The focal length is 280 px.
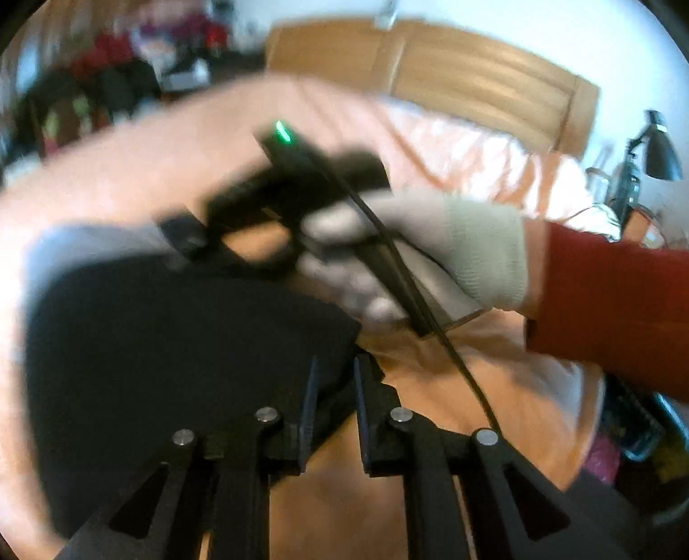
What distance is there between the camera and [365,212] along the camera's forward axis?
14.9cm

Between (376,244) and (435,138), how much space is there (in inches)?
21.48

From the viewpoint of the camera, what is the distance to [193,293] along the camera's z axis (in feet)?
0.64

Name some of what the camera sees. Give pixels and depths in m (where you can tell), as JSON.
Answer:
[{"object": "orange bed", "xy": [343, 509], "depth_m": 0.122}, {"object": "dark garment", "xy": [171, 352]}, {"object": "wooden headboard", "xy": [456, 67], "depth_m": 0.735}, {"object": "red sleeve", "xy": [622, 316]}, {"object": "desk lamp", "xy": [659, 149]}]

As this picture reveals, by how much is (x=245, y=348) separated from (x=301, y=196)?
0.345ft

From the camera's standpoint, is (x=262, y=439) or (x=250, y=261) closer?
(x=262, y=439)

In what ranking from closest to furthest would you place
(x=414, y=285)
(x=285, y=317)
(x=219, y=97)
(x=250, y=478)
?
(x=250, y=478)
(x=414, y=285)
(x=285, y=317)
(x=219, y=97)

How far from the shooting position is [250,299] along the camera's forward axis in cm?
20.1

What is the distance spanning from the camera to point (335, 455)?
14.7cm

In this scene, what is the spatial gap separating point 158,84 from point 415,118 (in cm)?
124.2

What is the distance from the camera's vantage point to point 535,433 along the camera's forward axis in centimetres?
17.0

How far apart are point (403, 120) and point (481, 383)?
0.61 m

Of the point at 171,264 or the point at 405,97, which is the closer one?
the point at 171,264

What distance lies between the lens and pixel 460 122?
58.9 cm

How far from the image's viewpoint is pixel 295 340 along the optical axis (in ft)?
0.61

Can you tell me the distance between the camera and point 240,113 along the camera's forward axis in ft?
2.00

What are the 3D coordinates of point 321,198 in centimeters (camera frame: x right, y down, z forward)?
(-1.4, -4.9, 16.2)

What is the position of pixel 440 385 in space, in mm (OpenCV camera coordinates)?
(75, 82, 199)
